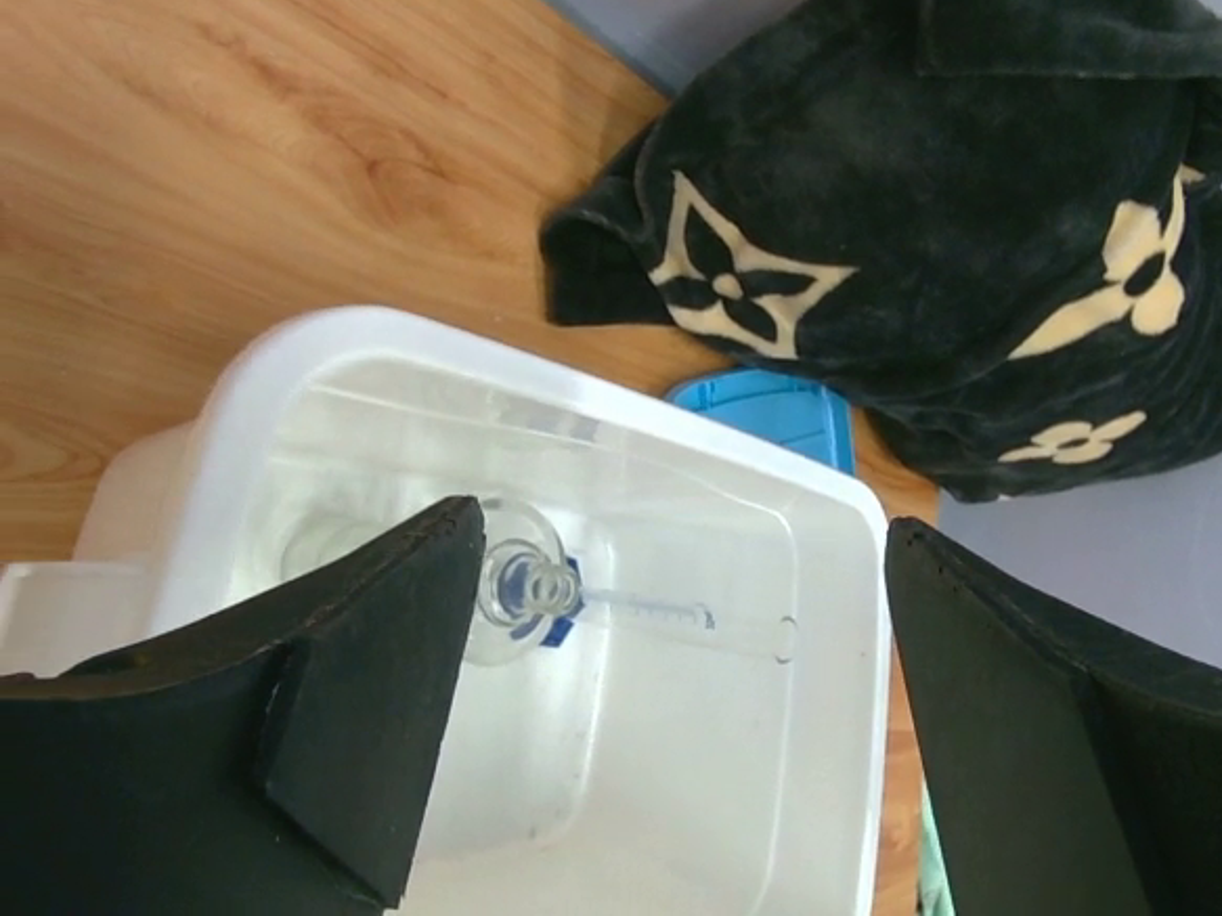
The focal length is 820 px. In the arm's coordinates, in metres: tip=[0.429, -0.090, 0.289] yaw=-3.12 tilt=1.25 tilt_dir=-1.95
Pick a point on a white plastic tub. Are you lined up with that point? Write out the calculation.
White plastic tub: pixel (625, 774)
Going straight down, the gripper lands at: (167, 538)
Offset right in the image ≈ 0.247 m
Offset up in the image ≈ -0.124 m
Image right, in the arm's axes = (cos(yaw), sin(yaw)) = (cos(-3.12), sin(-3.12)) = (-1.000, -0.022)
Image up, in the arm's axes = (-sin(yaw), cos(yaw)) = (0.022, -1.000)
Move = offset right × image right + offset up × image up = 0.247 × (-1.000, -0.022) + (-0.124) × (0.022, -1.000) = (-0.250, 0.119) m
New position = tip + move = (0.429, -0.090) + (-0.250, 0.119) = (0.179, 0.029) m
Distance to move = √((-0.250)² + 0.119²) = 0.277 m
Lined up (within 0.02 m)? 0.277 ≥ 0.02, so no
